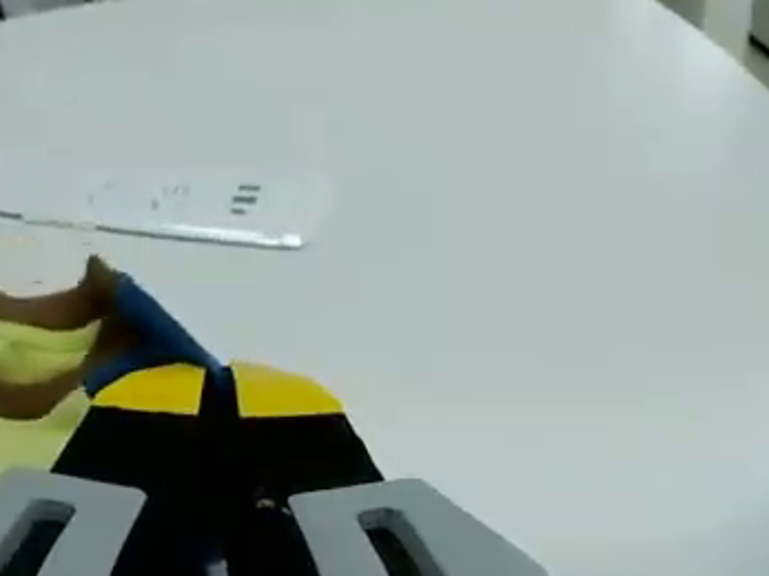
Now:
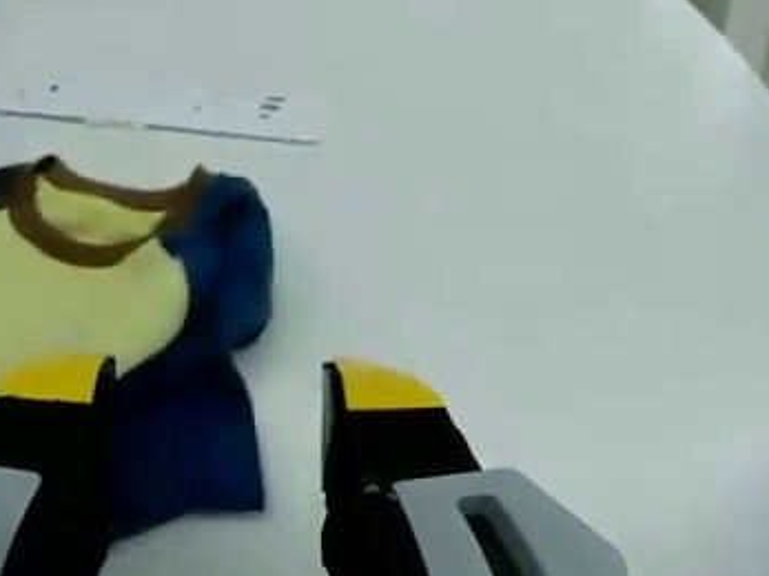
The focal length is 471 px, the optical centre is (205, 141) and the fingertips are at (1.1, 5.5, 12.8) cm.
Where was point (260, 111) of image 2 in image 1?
[232, 205]
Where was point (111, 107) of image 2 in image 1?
[53, 203]
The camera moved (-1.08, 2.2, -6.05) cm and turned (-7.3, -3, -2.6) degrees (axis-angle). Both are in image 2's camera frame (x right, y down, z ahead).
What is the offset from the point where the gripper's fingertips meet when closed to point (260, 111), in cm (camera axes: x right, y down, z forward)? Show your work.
Same point in image 1: (232, 205)
Lens distortion: small
Corrected for the turn = (232, 205) rotated by (7.3, 3, 2.6) degrees = (255, 146)
Parallax in y = 146 - 111 = 35 px
Pixels from centre = 146 - 141 = 5 px
Depth = (focal length * move down - pixels from centre * move ahead) / parallax = (471 * 2.2 - 5 * (-6.05)) / 35 = (1036.2 - (-30.25)) / 35 = 1066.45 / 35 = 30.5 cm
Right of the camera = (x - centre x) * depth / focal length = (260 - 205) * 30.5 / 471 = 3.6 cm
Down from the camera = (y - centre y) * depth / focal length = (111 - 141) * 30.5 / 471 = -1.9 cm
Offset = (right, down, depth) - fingertips = (3.6, -1.9, 30.5) - (1.1, 5.5, 12.8) = (2.5, -7.4, 17.7) cm
Between the fingers? no
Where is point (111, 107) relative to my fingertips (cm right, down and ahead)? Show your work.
Same point in image 1: (53, 203)
Lens distortion: too large to triangulate
Depth ~ 34.9 cm
Right of the camera ~ -7.1 cm
Down from the camera ~ -2.6 cm
Offset = (right, down, depth) - fingertips = (-7.1, -2.6, 34.9) - (1.1, 5.5, 12.8) = (-8.2, -8.1, 22.1) cm
Between the fingers? no
